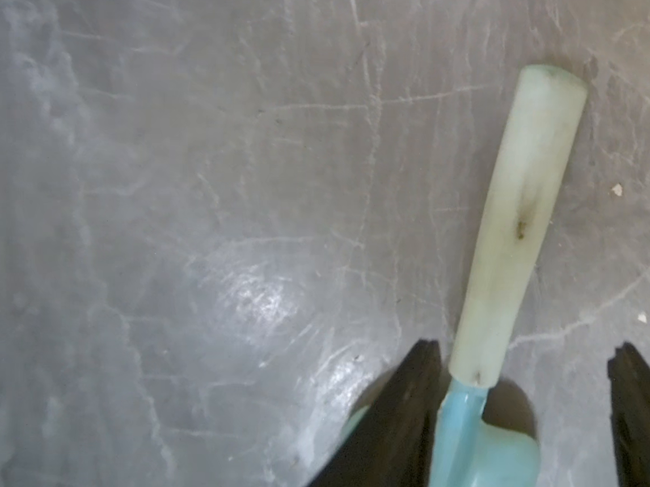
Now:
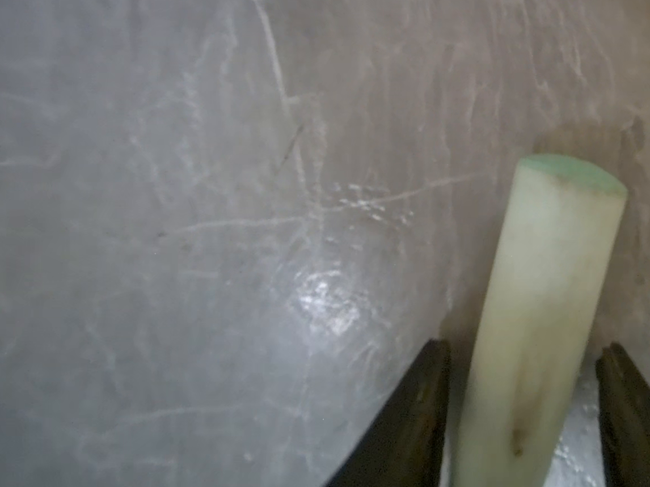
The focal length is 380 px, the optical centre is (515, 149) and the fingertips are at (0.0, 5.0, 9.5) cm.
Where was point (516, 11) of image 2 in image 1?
out of view
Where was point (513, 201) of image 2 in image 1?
[520, 88]
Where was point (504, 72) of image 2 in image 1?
[509, 19]
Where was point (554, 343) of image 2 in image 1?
[544, 170]
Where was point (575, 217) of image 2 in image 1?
[559, 96]
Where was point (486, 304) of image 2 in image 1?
[500, 151]
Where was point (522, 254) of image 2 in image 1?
[525, 117]
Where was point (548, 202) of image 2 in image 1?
[543, 86]
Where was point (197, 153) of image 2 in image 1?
[290, 54]
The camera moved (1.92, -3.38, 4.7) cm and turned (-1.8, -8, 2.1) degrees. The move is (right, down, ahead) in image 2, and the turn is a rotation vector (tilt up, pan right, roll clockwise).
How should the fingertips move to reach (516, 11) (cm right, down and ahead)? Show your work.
Same point in image 1: out of view, so can't triangulate
Depth by eye ≈ 9.9 cm
Right of the camera ≈ 0.0 cm
Down from the camera ≈ -3.4 cm
From the fingertips = (right, down, depth) - fingertips = (0.0, -3.4, 9.9) - (0.0, 5.0, 9.5) = (0.0, -8.4, 0.4) cm
If I closed now, would that point be between the fingertips? no
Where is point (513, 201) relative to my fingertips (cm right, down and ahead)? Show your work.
Same point in image 1: (520, 88)
Lens distortion: small
Corrected for the turn = (520, 88) rotated by (1.8, 8, -2.1) degrees = (571, 74)
Shift in y = 74 - 201 = -127 px
Pixels from centre = 74 - 149 = -75 px
Depth = (focal length * move down - pixels from centre * move ahead) / shift = (380 * (-3.38) - (-75) * 4.7) / (-127) = (-1284.4 - (-352.5)) / (-127) = -931.9 / (-127) = 7.3 cm
Right of the camera = (x - centre x) * depth / focal length = (513 - 515) * 7.3 / 380 = 0.0 cm
Down from the camera = (y - centre y) * depth / focal length = (201 - 149) * 7.3 / 380 = 1.0 cm
From the fingertips = (right, down, depth) - fingertips = (0.0, 1.0, 7.3) - (0.0, 5.0, 9.5) = (0.0, -4.0, -2.2) cm
If I closed now, would that point be between the fingertips? no
